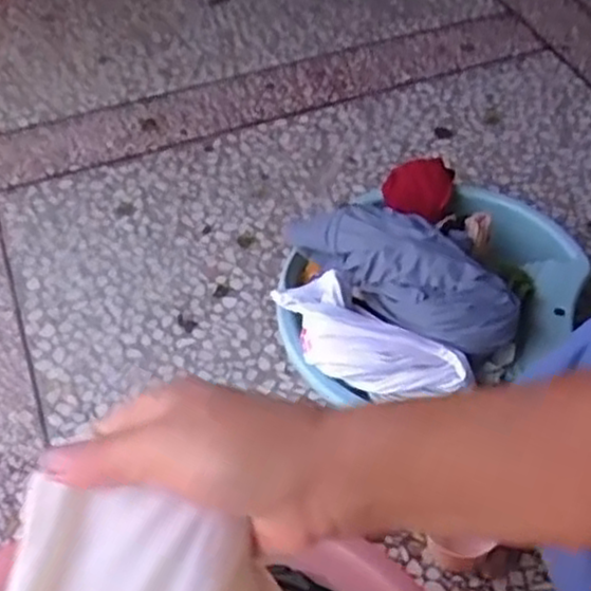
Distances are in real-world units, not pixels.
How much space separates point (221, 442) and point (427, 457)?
0.078 metres

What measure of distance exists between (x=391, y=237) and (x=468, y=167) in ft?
1.448

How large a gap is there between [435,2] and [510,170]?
50.0 centimetres

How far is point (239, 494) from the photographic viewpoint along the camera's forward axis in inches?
11.52

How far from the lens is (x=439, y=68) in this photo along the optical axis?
131.8cm

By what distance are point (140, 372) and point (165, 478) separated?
2.287 feet

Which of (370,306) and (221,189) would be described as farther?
(221,189)

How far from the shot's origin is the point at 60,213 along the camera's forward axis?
46.58 inches

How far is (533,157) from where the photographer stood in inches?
45.10

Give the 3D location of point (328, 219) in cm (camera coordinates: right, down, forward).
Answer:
(3.8, -7.9, 81.1)

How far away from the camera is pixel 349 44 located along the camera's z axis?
1.419 meters

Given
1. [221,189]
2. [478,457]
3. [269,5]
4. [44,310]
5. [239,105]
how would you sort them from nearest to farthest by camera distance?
[478,457], [44,310], [221,189], [239,105], [269,5]

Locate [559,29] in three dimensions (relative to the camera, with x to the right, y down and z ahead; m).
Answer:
(0.472, -0.472, 1.329)

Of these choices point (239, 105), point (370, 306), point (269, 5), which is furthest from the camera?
point (269, 5)

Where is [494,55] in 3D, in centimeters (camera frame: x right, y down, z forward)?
(35.0, -41.7, 131.9)

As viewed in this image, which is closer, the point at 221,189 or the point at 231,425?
the point at 231,425

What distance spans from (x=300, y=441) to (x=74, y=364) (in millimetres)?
753

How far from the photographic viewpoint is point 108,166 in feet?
4.086

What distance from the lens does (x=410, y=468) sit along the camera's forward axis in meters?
0.287

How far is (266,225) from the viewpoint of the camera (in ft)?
3.679

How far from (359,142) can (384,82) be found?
0.167m

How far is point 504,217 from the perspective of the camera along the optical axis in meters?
0.902

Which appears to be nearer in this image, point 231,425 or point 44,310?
point 231,425
